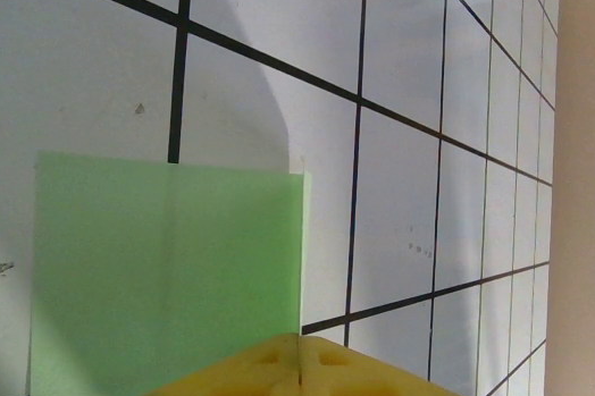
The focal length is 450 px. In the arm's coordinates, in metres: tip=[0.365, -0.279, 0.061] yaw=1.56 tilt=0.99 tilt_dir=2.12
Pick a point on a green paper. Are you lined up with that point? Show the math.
Green paper: at (169, 263)
Where the gripper would land if lowered straight down: (150, 318)
Error right in the image ≈ 0.007 m
Error up in the image ≈ 0.014 m
Image right, in the arm's axes = (cos(yaw), sin(yaw)) = (cos(1.56), sin(1.56)) = (0.011, 1.000)
Image up, in the arm's axes = (-sin(yaw), cos(yaw)) = (-1.000, 0.011)
Move = error right × image right + error up × image up = 0.007 × (0.011, 1.000) + 0.014 × (-1.000, 0.011) = (-0.014, 0.007) m
Goal = tip + move = (0.365, -0.279) + (-0.014, 0.007) = (0.351, -0.272) m
Distance to move = √((-0.014)² + 0.007²) = 0.016 m
Lined up (within 0.02 m)? 0.016 < 0.02, so yes
